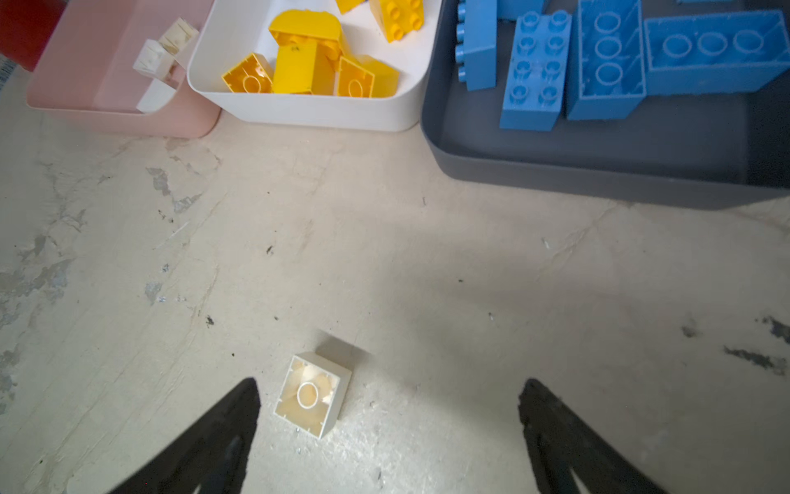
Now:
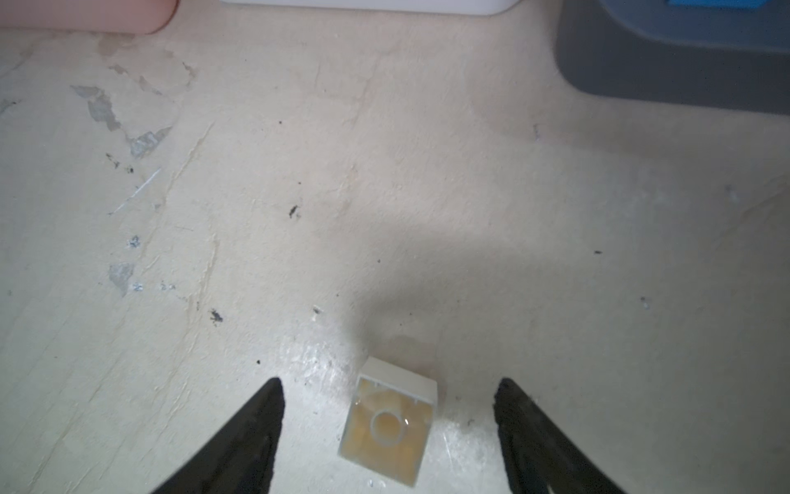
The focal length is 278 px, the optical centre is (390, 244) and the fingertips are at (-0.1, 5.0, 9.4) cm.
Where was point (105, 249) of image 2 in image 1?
[146, 272]
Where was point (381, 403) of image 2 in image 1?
[305, 377]
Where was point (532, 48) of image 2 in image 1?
[423, 151]
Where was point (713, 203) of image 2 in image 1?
[534, 249]
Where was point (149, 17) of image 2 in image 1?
[198, 129]
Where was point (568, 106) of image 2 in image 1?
[444, 186]
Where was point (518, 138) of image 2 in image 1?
[412, 205]
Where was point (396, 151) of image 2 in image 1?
[337, 212]
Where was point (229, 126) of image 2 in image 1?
[237, 194]
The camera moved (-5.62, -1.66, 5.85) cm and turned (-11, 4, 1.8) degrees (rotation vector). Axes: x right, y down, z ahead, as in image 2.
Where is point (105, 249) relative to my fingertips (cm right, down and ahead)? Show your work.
Match in image 1: (146, 272)
Lens distortion: small
Without the rotation = (146, 272) rotated by (11, -4, -1.8) degrees = (111, 227)
Shift in y = 227 - 249 = -22 px
Pixels from centre = 227 - 244 = -17 px
Depth = (focal length * move down - pixels from centre * move ahead) / shift = (278 * (-1.66) - (-17) * 5.85) / (-22) = (-461.48 - (-99.45)) / (-22) = -362.03 / (-22) = 16.5 cm
Right of the camera = (x - centre x) * depth / focal length = (105 - 390) * 16.5 / 278 = -16.9 cm
Down from the camera = (y - centre y) * depth / focal length = (249 - 244) * 16.5 / 278 = 0.3 cm
From the fingertips = (right, down, depth) - fingertips = (-16.9, 0.3, 16.5) - (-0.1, 5.0, 9.4) = (-16.8, -4.7, 7.1) cm
Would closing now pinch that exact spot? no
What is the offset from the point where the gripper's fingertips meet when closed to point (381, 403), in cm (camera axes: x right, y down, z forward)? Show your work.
Match in image 1: (305, 377)
Lens distortion: small
Without the rotation = (305, 377) rotated by (11, -4, -1.8) degrees = (293, 321)
Shift in x = 293 - 381 = -88 px
Pixels from centre = 293 - 390 = -97 px
Depth = (focal length * move right - pixels from centre * move ahead) / shift = (278 * (-5.62) - (-97) * 5.85) / (-88) = (-1562.36 - (-567.45)) / (-88) = -994.91 / (-88) = 11.3 cm
Right of the camera: about -0.4 cm
Down from the camera: about 6.1 cm
From the fingertips = (right, down, depth) - fingertips = (-0.4, 6.1, 11.3) - (-0.1, 5.0, 9.4) = (-0.3, 1.1, 1.9) cm
Would closing now pinch that exact spot? maybe
